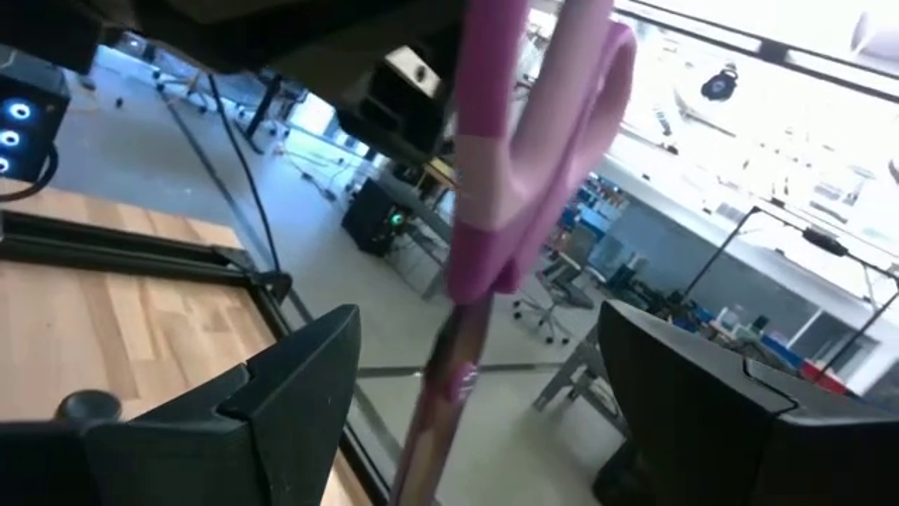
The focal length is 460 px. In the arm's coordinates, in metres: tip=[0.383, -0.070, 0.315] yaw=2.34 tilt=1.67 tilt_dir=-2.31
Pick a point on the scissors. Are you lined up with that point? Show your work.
Scissors: pixel (526, 166)
Going straight down, the gripper lands at: (491, 327)
Gap right in the picture: about -0.015 m, ignoring height (the point only appears right of the landing spot because of the viewpoint)
Gap up in the picture: about -0.012 m, ignoring height (the point only appears above the landing spot because of the viewpoint)
Picture right, in the arm's axes = (cos(yaw), sin(yaw)) = (cos(2.34), sin(2.34)) = (-0.696, 0.718)
Picture up, in the arm's axes = (-sin(yaw), cos(yaw)) = (-0.718, -0.696)
Move = gap right * picture right + gap up * picture up = -0.015 * (-0.696, 0.718) + (-0.012) * (-0.718, -0.696) = (0.019, -0.002) m
Goal = tip + move = (0.383, -0.070) + (0.019, -0.002) = (0.402, -0.072) m
Length of the move = sqrt(0.019^2 + (-0.002)^2) = 0.019 m
Lined up (within 0.02 m)? 0.019 < 0.02, so yes
